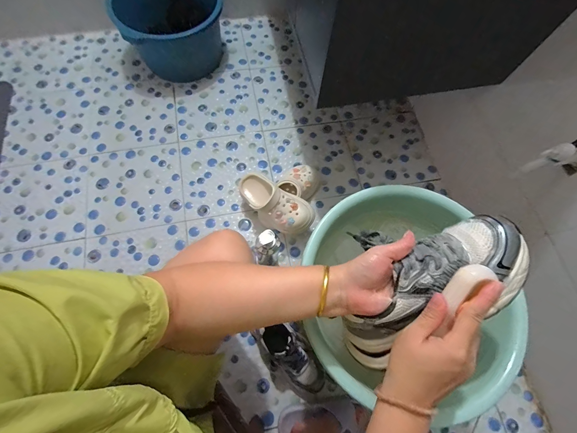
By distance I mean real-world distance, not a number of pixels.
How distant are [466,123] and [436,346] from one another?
831 millimetres

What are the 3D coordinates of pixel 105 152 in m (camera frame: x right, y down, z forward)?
(-0.624, -0.219, 0.915)

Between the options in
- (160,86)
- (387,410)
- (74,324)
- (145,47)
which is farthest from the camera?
(160,86)

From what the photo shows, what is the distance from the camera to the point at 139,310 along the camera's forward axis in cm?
22.1

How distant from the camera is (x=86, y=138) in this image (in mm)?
947

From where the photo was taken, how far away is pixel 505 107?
748mm

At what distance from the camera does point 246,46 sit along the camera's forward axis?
3.598 feet

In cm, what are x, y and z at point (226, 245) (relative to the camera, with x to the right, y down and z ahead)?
(-8.1, 3.7, 35.0)

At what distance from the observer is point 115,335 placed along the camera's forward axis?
18.9cm

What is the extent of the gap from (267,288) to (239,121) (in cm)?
81.5

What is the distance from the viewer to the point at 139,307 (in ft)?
0.723

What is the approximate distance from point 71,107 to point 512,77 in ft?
4.446

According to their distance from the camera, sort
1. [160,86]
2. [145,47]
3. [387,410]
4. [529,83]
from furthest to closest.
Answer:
[160,86] → [145,47] → [529,83] → [387,410]

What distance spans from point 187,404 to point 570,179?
32.93 inches

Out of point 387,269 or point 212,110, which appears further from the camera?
point 212,110

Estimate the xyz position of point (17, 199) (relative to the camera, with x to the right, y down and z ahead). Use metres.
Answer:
(-0.835, -0.052, 0.828)

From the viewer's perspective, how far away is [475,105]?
80.9cm

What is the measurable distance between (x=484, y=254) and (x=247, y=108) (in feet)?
2.943

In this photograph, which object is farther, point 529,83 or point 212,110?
point 212,110

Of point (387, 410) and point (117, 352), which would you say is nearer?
point (117, 352)

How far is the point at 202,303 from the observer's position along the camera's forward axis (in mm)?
276

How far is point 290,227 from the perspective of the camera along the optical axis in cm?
73.4

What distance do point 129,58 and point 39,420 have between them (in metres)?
1.260
